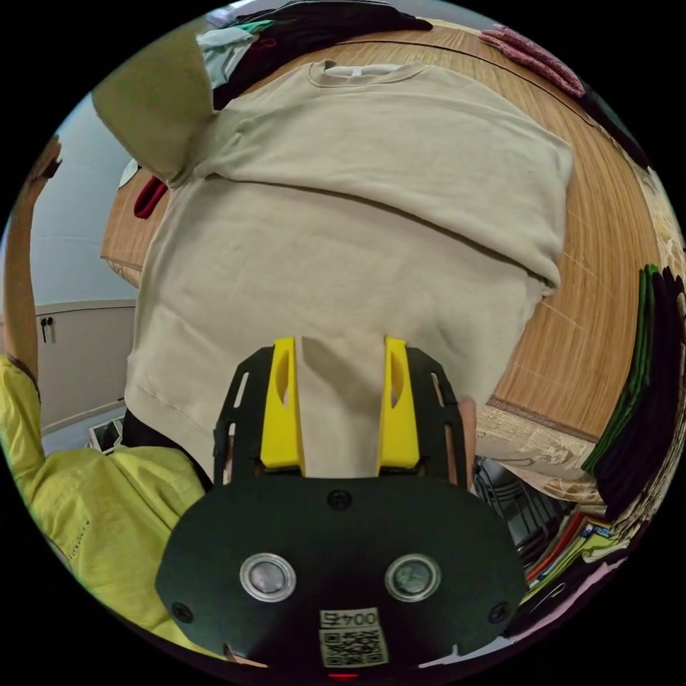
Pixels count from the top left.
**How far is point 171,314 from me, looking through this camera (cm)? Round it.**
About 32 cm from the camera.

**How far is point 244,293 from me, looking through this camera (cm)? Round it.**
About 25 cm from the camera.

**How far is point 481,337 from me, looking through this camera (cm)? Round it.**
About 17 cm from the camera.

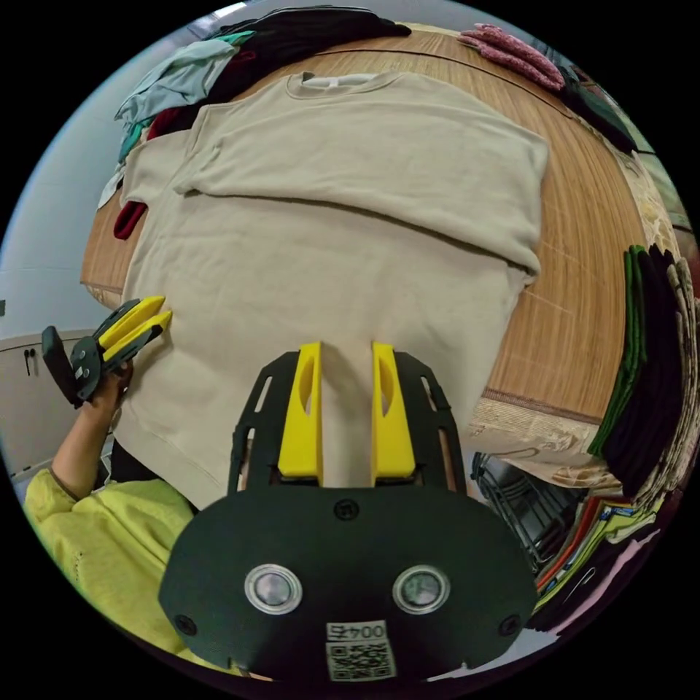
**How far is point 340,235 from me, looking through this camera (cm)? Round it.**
About 21 cm from the camera.

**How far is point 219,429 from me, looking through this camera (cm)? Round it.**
About 27 cm from the camera.

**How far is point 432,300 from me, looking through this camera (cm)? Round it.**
About 20 cm from the camera.

